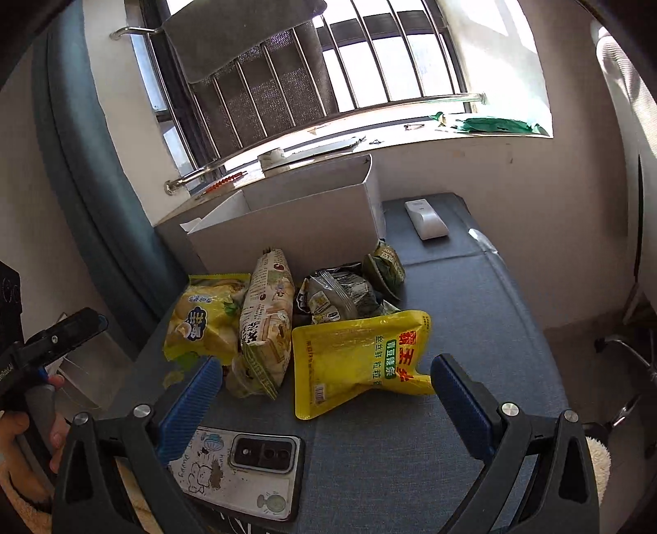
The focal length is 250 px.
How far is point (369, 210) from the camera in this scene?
287 millimetres

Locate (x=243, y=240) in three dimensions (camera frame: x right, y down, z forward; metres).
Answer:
(-0.113, -0.062, 0.342)

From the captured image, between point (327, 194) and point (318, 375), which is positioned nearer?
point (318, 375)

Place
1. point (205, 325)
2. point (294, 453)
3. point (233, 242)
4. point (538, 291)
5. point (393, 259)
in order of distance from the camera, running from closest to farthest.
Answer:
point (294, 453) < point (205, 325) < point (393, 259) < point (233, 242) < point (538, 291)

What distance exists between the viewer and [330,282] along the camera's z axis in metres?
0.243

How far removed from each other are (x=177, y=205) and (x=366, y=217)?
90.2cm

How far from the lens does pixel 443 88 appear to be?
2.116ft

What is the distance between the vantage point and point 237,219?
32.2 centimetres

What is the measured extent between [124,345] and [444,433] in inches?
46.20

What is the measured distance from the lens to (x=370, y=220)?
29.5 cm

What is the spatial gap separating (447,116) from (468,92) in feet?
1.036

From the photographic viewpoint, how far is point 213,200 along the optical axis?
2.000ft

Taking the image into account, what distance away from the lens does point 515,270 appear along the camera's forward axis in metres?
0.556

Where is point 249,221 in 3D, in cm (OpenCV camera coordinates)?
(-9.9, -8.4, 32.1)

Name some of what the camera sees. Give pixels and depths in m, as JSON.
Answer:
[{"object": "long beige packet", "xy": [267, 321], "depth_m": 0.215}, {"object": "open white cardboard box", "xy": [296, 226], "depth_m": 0.315}, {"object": "flat yellow pouch", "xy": [361, 362], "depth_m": 0.195}, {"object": "cartoon case", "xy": [242, 468], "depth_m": 0.159}, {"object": "yellow chips bag", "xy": [205, 321], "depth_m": 0.238}]

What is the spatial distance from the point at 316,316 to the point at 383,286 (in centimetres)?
7.8

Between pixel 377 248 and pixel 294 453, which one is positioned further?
pixel 377 248

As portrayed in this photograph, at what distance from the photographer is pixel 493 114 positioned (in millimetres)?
580
